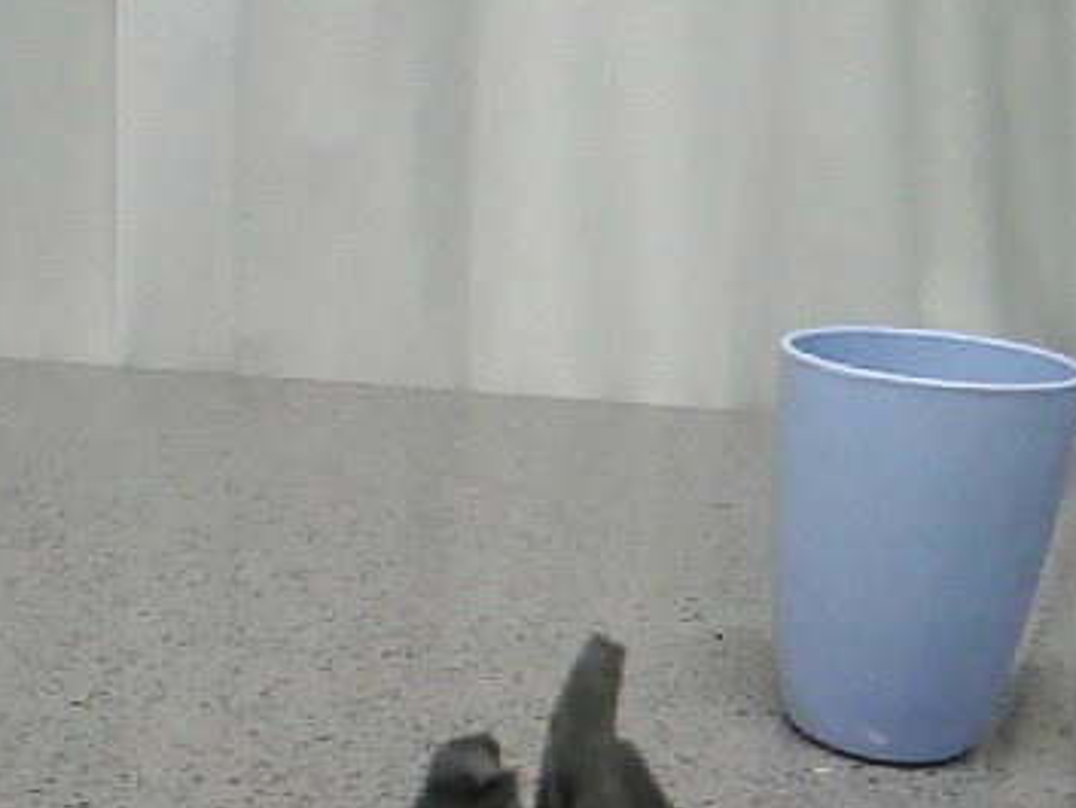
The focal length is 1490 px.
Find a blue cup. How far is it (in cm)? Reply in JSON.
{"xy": [922, 437], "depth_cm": 35.8}
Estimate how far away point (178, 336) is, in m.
0.79
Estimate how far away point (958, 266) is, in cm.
78.4
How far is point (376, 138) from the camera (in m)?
0.76
